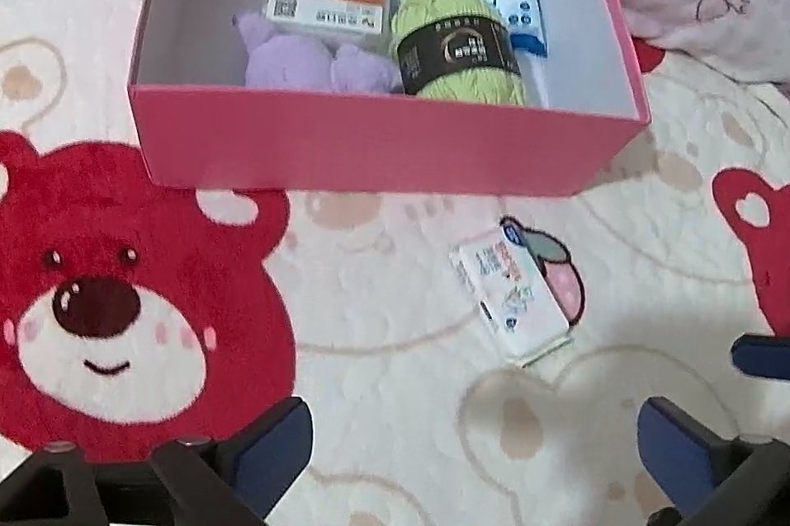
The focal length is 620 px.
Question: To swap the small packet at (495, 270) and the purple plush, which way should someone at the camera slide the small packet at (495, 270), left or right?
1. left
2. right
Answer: 1

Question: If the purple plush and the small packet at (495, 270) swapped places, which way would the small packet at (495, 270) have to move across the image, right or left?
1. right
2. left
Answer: 2

